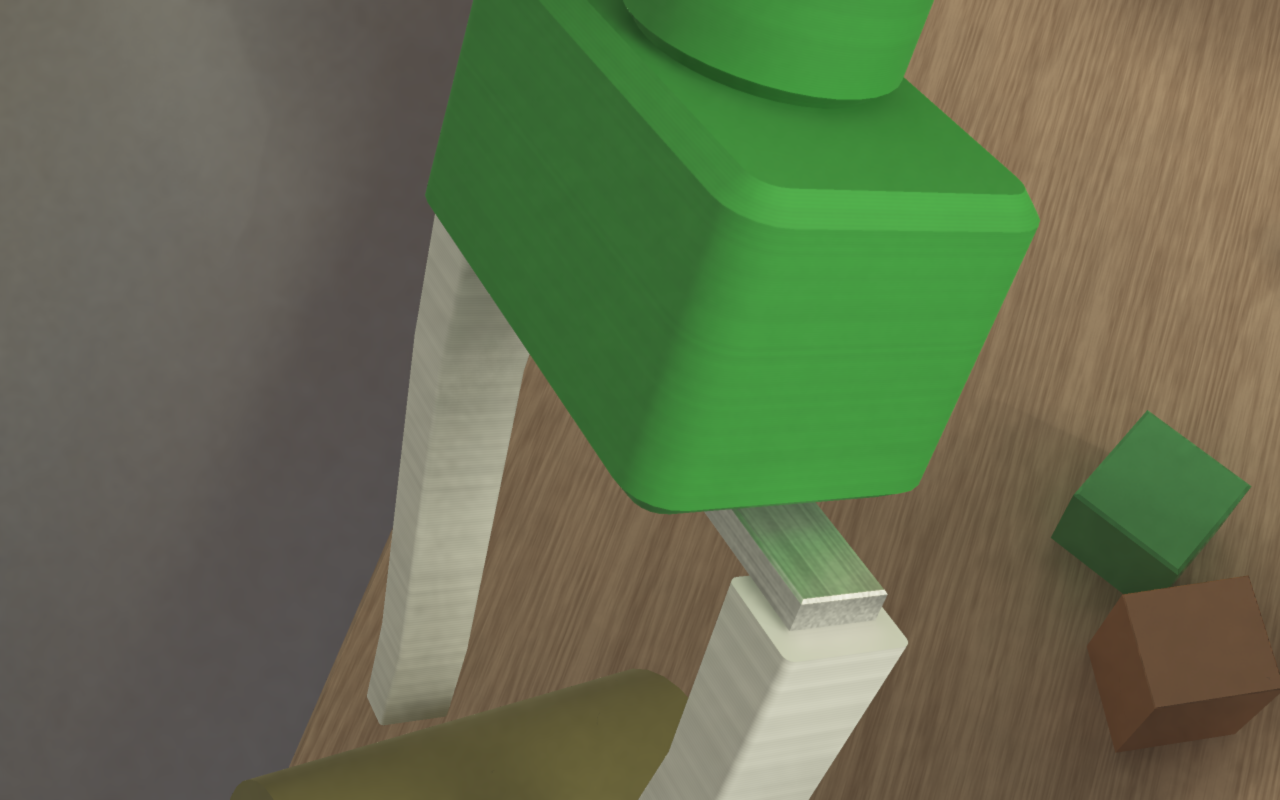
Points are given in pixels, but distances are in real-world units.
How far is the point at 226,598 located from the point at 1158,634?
55.9 centimetres

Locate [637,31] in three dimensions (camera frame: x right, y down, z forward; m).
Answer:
(0.000, -0.053, 0.252)

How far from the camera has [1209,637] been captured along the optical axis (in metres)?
0.591

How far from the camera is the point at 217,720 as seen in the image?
1.023m

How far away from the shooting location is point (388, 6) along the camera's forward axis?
95.1cm

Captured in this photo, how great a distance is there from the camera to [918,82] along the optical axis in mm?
760

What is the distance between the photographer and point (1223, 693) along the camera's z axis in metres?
0.583

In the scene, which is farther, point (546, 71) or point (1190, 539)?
point (1190, 539)

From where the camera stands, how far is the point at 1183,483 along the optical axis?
2.067 feet

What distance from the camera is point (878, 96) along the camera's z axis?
250 millimetres

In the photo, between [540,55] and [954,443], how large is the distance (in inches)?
17.81

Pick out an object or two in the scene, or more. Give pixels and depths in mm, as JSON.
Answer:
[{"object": "block", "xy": [1148, 508], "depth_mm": 626}]

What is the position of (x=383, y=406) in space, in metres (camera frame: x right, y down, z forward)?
(-0.167, 0.004, 1.153)

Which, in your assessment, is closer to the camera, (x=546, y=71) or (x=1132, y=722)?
(x=546, y=71)

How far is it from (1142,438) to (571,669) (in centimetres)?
22.4

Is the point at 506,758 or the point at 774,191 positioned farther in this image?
the point at 506,758

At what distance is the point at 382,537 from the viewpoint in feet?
4.073

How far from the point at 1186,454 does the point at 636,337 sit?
0.441 m
